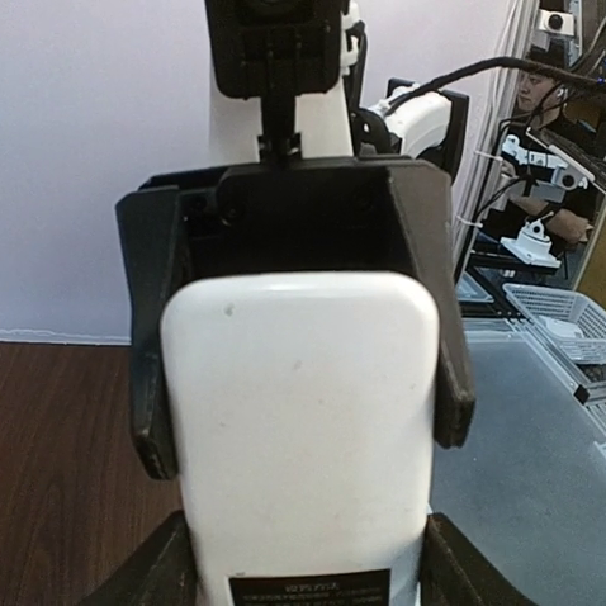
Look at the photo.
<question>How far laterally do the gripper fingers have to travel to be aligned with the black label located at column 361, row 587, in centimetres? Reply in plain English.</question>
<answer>With respect to the gripper tips, the lateral displacement of the black label located at column 361, row 587 is 1.1 centimetres to the right.</answer>
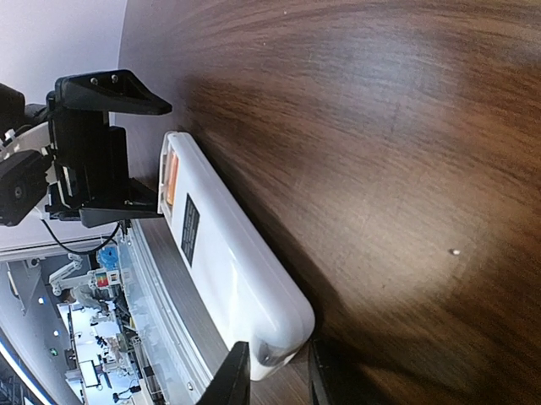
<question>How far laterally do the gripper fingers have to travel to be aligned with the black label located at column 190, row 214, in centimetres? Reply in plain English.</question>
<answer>With respect to the gripper tips, the lateral displacement of the black label located at column 190, row 214 is 4.1 centimetres to the left.</answer>
